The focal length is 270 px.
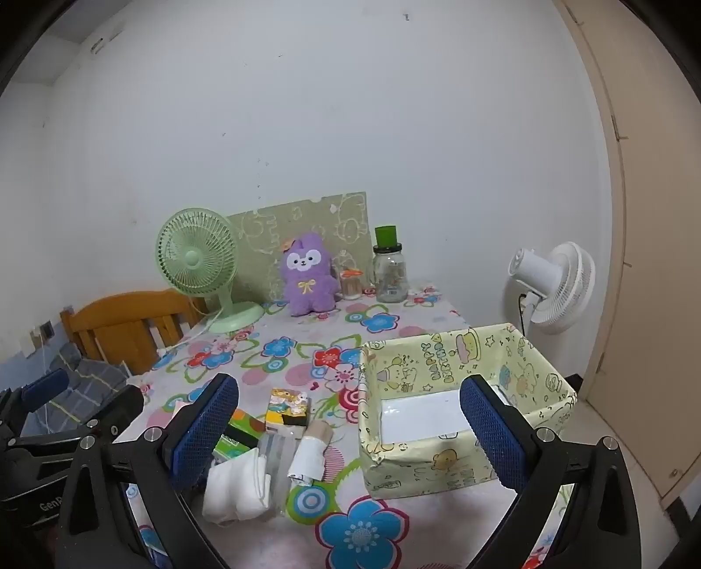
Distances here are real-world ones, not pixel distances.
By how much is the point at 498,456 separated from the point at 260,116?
2.821ft

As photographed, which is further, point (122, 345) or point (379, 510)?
point (122, 345)

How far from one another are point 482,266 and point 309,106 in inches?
28.37

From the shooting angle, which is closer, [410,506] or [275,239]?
[410,506]

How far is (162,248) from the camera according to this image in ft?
1.726

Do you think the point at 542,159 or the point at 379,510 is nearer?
the point at 379,510

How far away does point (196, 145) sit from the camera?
63.5 centimetres

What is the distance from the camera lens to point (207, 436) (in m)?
0.075

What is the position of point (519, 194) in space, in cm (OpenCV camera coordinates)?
(56.1, -34.7, 70.6)

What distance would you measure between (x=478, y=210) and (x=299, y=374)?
69.1 centimetres

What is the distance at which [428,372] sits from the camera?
1.037ft

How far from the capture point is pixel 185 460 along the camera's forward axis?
0.195 ft

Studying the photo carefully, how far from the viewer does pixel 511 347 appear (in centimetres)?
28.6

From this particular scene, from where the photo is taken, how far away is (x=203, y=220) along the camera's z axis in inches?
20.60

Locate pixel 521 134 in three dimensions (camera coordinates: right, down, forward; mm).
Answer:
(573, -550, 631)

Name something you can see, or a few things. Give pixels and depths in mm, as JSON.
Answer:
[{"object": "green lid", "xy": [386, 236], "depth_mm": 625}, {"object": "white fan", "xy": [552, 285], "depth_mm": 608}, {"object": "white roll", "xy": [309, 455], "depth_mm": 260}, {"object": "green tissue pack", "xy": [235, 436], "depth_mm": 275}, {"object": "folded white cloth", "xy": [239, 486], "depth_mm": 193}, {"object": "green desk fan", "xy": [197, 263], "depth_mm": 536}]

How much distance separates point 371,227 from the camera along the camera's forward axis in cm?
75.1

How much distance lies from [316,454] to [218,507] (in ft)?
0.414
